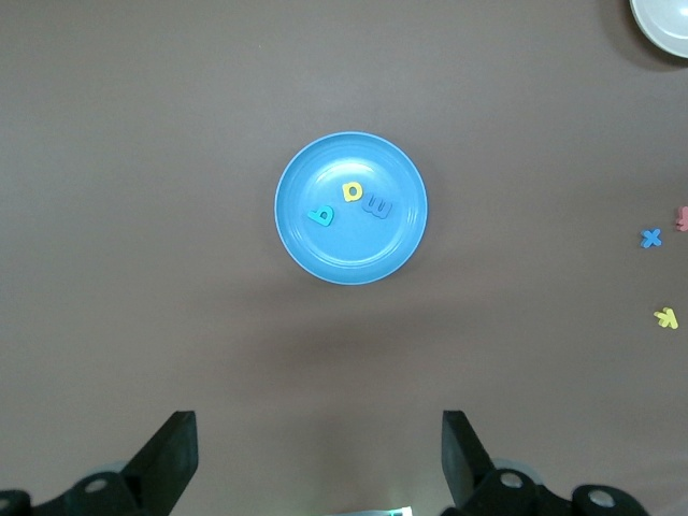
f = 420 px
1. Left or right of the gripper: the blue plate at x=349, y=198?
I'm going with right.
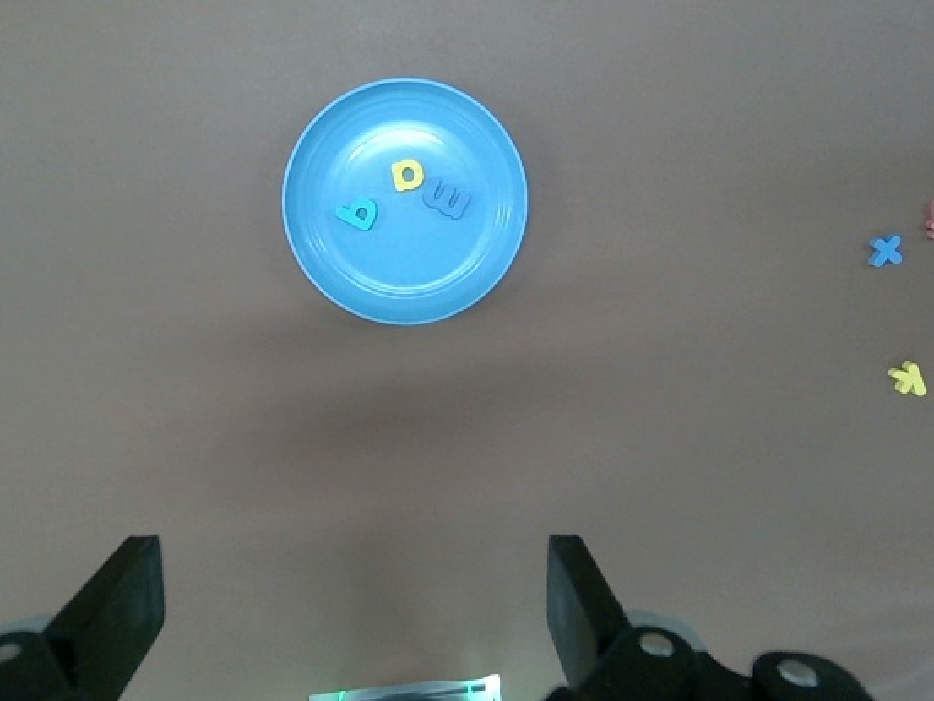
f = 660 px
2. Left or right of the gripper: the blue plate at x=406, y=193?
I'm going with right.
